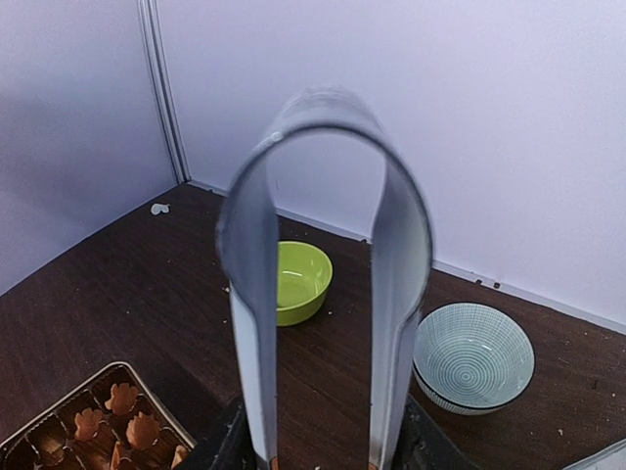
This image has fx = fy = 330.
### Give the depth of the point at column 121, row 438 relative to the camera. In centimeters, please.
Close to 20.3 cm.

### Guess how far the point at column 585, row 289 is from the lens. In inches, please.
That's 12.6 in.

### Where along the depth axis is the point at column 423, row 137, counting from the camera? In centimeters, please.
The point at column 423, row 137 sits about 37.6 cm away.

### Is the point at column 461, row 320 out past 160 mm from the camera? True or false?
true

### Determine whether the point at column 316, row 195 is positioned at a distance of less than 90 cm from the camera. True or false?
true

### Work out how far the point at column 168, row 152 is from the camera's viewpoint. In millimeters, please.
It's roughly 712 mm from the lens.

